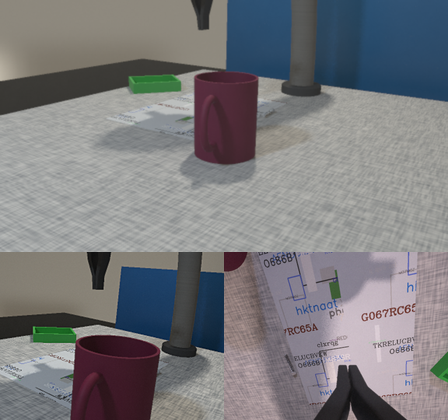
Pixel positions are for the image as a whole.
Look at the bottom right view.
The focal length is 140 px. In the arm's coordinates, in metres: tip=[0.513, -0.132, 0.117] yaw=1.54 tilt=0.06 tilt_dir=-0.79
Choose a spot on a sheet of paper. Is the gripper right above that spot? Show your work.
Sheet of paper: pixel (346, 310)
Going straight down, the gripper lands at: (342, 324)
Offset right in the image ~ 0.004 m
Offset up in the image ~ 0.022 m
Image right, in the arm's axes = (cos(yaw), sin(yaw)) = (cos(1.54), sin(1.54)) = (0.031, 1.000)
Image up, in the arm's axes = (-sin(yaw), cos(yaw)) = (-1.000, 0.031)
Move = offset right * image right + offset up * image up = 0.004 * (0.031, 1.000) + 0.022 * (-1.000, 0.031) = (-0.022, 0.005) m
New position = tip + move = (0.513, -0.132) + (-0.022, 0.005) = (0.491, -0.127) m
Distance to move = sqrt((-0.022)**2 + 0.005**2) = 0.023 m
Lined up (within 0.02 m)? 0.023 >= 0.02, so no
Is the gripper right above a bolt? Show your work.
Bolt: pixel (289, 364)
Going straight down, the gripper lands at: (342, 324)
Offset right in the image ~ -0.096 m
Offset up in the image ~ -0.073 m
Image right, in the arm's axes = (cos(yaw), sin(yaw)) = (cos(1.54), sin(1.54)) = (0.031, 1.000)
Image up, in the arm's axes = (-sin(yaw), cos(yaw)) = (-1.000, 0.031)
Move = offset right * image right + offset up * image up = -0.096 * (0.031, 1.000) + (-0.073) * (-1.000, 0.031) = (0.070, -0.098) m
New position = tip + move = (0.513, -0.132) + (0.070, -0.098) = (0.583, -0.230) m
Distance to move = sqrt(0.070**2 + (-0.098)**2) = 0.120 m
Lined up (within 0.02 m)? 0.120 >= 0.02, so no
